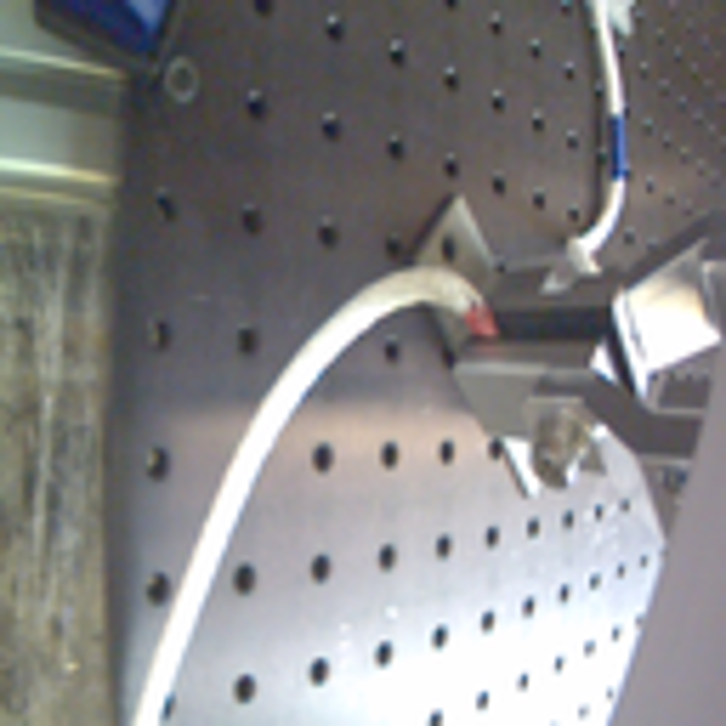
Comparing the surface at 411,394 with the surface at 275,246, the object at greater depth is the surface at 411,394.
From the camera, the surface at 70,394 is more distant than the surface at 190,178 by 0.09 metres.
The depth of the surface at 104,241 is 0.25 metres.
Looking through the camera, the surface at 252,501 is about 0.16 metres away.
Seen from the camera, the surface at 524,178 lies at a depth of 0.23 metres.
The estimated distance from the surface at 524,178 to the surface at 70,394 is 0.21 metres.
